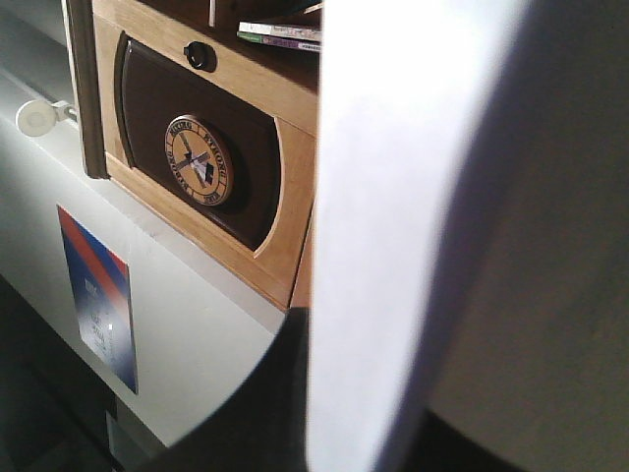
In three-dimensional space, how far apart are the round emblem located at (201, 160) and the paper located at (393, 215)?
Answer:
Around 866 millimeters.
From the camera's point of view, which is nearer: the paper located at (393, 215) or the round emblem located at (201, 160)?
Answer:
Pretty sure it's the paper.
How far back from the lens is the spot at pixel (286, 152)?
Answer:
That's 749 millimeters.
